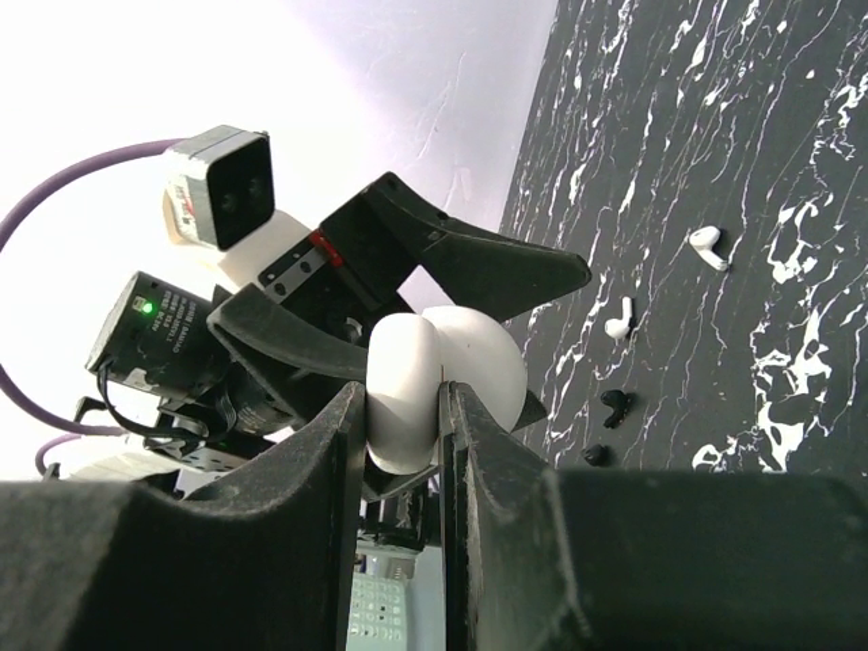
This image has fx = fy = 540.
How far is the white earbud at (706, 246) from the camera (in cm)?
33.0
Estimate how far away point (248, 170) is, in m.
0.226
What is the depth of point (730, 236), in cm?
30.7
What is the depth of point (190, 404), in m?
0.316
